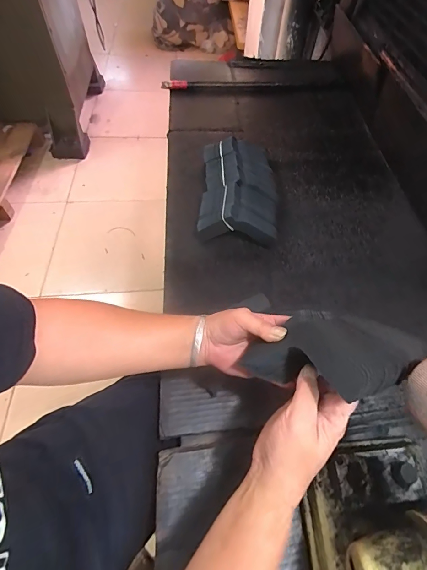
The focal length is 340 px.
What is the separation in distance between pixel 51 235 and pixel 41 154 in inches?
21.81

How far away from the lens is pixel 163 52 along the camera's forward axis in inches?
90.01

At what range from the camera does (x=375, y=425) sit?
529mm

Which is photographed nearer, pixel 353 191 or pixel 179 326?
pixel 179 326

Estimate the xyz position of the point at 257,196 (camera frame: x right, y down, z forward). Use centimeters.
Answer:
(9.3, -19.2, 66.4)

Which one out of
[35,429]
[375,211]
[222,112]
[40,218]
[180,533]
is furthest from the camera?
[40,218]

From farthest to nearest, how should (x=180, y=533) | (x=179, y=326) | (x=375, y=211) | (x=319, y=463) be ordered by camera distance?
(x=375, y=211)
(x=180, y=533)
(x=179, y=326)
(x=319, y=463)

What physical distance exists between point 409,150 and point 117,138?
5.360 ft

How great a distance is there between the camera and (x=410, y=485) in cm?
43.4

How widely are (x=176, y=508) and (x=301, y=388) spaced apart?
0.261 meters

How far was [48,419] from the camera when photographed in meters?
0.546

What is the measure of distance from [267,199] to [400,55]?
46.4cm

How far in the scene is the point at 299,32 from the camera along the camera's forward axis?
3.685 ft

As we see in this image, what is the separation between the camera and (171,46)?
222.4cm

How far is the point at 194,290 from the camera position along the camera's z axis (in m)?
0.640

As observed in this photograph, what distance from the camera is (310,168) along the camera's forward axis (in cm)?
75.7

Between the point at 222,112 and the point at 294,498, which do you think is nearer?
the point at 294,498

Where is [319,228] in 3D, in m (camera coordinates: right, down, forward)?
(0.228, -0.129, 0.684)

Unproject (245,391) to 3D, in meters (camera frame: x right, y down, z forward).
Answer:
(0.054, 0.149, 0.552)

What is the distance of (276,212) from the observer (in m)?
0.671

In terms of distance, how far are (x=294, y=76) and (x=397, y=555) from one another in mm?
1095

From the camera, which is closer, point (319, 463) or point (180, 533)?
point (319, 463)

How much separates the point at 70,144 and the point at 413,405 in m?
1.963
